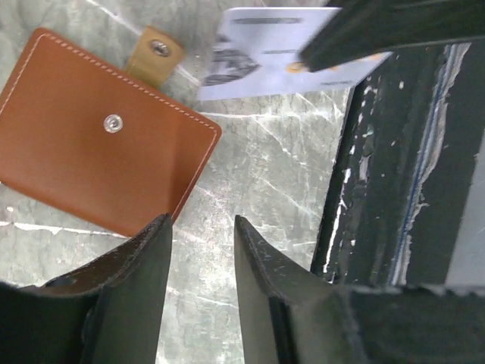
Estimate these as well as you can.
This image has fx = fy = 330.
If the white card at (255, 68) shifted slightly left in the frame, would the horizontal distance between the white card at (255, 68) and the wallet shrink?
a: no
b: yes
b: yes
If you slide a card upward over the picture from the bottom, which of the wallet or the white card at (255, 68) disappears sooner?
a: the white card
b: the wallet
b: the wallet
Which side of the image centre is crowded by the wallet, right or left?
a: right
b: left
b: left
